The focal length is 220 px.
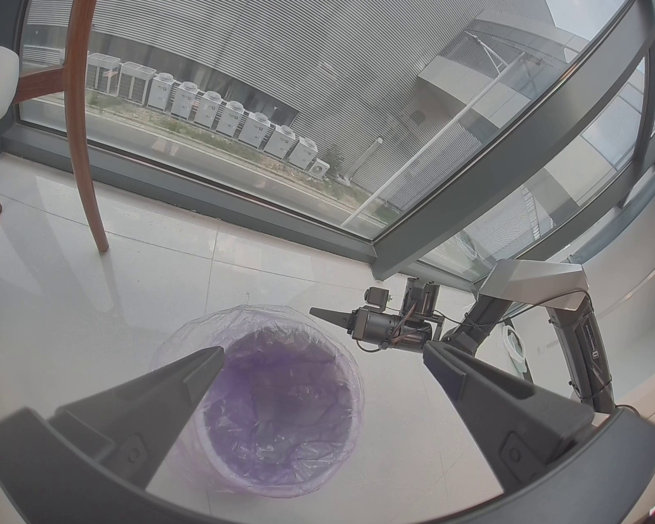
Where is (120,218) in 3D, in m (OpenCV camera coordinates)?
(-0.493, -0.091, 0.380)

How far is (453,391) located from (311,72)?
55.8 centimetres

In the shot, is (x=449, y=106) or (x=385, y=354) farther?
(x=385, y=354)

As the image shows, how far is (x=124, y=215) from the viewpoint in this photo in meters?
0.39

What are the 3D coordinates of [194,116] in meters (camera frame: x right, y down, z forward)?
(-0.319, -0.342, 0.392)

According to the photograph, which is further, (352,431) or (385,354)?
(385,354)

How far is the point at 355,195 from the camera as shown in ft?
2.31

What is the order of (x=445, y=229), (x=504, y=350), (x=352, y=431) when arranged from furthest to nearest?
(x=504, y=350) → (x=445, y=229) → (x=352, y=431)

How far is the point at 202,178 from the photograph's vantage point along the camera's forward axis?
0.53 m

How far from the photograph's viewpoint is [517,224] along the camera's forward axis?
1060 mm

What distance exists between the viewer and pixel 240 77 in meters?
0.35

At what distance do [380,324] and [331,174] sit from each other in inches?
18.18

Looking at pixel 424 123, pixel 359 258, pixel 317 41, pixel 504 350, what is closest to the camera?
pixel 317 41

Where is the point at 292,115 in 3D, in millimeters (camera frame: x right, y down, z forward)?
(-85, -353, 449)

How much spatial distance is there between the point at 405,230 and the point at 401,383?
565mm

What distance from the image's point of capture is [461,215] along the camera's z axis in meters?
0.64

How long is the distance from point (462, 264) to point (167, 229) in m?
1.63

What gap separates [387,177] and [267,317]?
22.95 inches

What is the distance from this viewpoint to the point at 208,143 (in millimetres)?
459

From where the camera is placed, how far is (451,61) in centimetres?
35.2

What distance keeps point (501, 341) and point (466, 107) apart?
2315 millimetres

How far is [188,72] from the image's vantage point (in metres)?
0.31

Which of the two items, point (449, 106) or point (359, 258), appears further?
point (359, 258)
